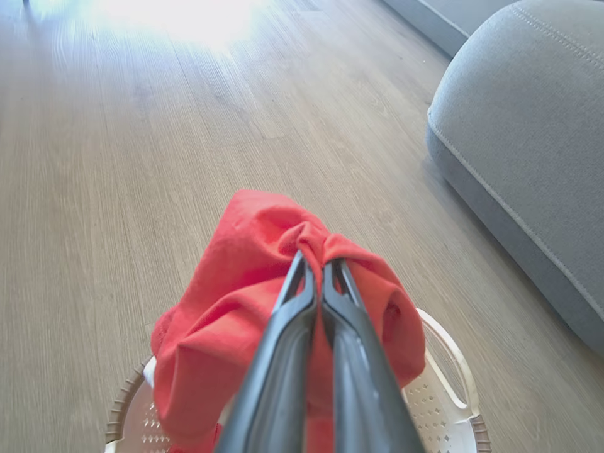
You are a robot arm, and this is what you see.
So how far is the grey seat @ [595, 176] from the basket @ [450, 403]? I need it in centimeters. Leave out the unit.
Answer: 32.9
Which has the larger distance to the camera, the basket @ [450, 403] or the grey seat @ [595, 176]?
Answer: grey seat
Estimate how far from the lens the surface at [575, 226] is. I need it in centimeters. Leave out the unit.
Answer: 37.9
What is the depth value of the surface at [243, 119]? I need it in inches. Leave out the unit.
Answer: 27.1
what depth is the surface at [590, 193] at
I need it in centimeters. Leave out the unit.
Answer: 35.3
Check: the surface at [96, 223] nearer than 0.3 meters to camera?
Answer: no
